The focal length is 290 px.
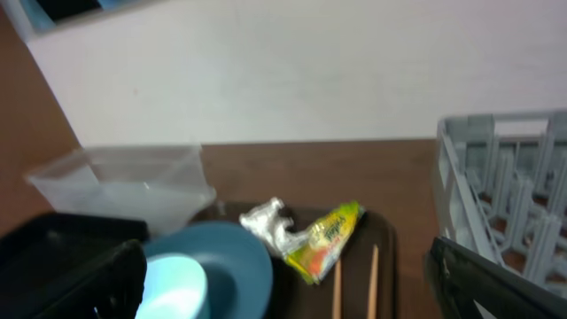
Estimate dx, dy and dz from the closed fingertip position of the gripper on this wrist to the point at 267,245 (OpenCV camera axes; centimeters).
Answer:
(-1.6, 7.3, 26.2)

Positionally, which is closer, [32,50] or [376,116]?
[376,116]

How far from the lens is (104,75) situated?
31.05 inches

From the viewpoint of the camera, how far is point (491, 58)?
0.47 m

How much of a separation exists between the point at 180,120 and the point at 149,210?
409 millimetres

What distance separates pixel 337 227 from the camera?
0.36 meters

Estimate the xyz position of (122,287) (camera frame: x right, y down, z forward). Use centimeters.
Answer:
(-4.4, 3.6, 8.0)

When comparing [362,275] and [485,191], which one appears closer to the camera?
[362,275]

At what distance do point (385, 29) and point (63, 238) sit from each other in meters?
0.67

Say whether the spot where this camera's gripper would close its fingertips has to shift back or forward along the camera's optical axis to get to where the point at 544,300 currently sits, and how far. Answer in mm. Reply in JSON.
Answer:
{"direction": "back", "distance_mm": 38}

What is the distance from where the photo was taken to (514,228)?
11.43 inches

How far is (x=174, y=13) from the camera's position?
0.63 meters

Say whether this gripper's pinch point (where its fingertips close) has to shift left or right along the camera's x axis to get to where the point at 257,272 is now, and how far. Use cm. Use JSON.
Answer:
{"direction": "left", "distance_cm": 2.5}

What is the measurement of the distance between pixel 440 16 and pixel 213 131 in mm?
542

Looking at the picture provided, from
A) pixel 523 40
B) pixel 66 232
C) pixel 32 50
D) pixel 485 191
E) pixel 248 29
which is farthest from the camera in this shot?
pixel 32 50

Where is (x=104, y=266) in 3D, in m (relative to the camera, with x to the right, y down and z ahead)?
(-0.046, 0.028, 0.074)

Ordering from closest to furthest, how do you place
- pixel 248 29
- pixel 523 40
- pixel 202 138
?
pixel 523 40 < pixel 248 29 < pixel 202 138

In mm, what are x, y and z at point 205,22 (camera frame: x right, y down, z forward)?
(-162, -291, 614)

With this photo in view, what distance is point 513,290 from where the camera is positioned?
63 mm

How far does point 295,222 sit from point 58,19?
847mm

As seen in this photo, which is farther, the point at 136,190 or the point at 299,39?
the point at 299,39

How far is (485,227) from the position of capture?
22.1 cm

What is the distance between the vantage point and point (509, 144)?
393 millimetres

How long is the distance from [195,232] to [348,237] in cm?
19.2

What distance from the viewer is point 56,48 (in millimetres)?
804

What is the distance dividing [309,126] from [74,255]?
488mm

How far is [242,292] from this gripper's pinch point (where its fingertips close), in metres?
0.25
